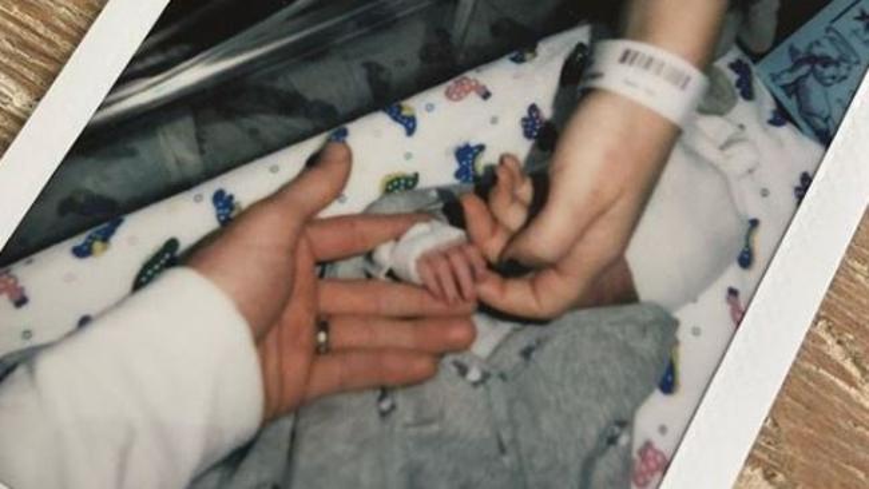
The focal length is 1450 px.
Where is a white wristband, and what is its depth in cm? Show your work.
Position in the image: (647, 78)
Edge pixels: (594, 58), (702, 96)
Size in pixels = √((702 - 594)² + (96 - 58)²) = 114 px
Real size ≈ 6.0 cm
Distance from the camera = focal length × real size / size in pixels = 1450 × 6.0 / 114 = 76.3 cm
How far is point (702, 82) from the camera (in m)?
0.762
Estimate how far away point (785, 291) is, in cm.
75.5
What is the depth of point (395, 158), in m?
0.779
